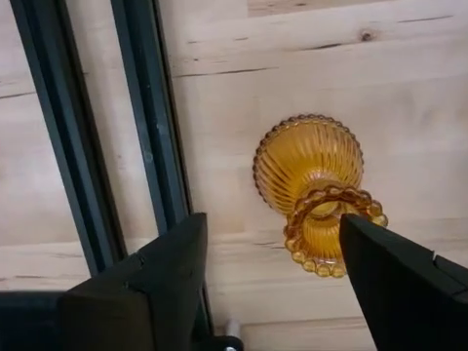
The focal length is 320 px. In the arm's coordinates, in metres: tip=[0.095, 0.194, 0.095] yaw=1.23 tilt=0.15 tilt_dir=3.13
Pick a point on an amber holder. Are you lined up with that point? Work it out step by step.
Amber holder: pixel (308, 161)
Where the gripper would land: (270, 191)
Gap right in the picture ≈ 0.019 m
Gap up in the picture ≈ 0.017 m
Picture right, in the arm's axes = (cos(yaw), sin(yaw)) = (cos(1.23), sin(1.23)) = (0.334, 0.942)
Picture up, in the arm's axes = (-sin(yaw), cos(yaw)) = (-0.942, 0.334)
Move = gap right * picture right + gap up * picture up = 0.019 * (0.334, 0.942) + 0.017 * (-0.942, 0.334) = (-0.010, 0.024) m
New position = tip + move = (0.095, 0.194) + (-0.010, 0.024) = (0.085, 0.218) m
Length of the move = sqrt((-0.010)^2 + 0.024^2) = 0.026 m
Lined up (within 0.02 m)? 0.026 >= 0.02, so no
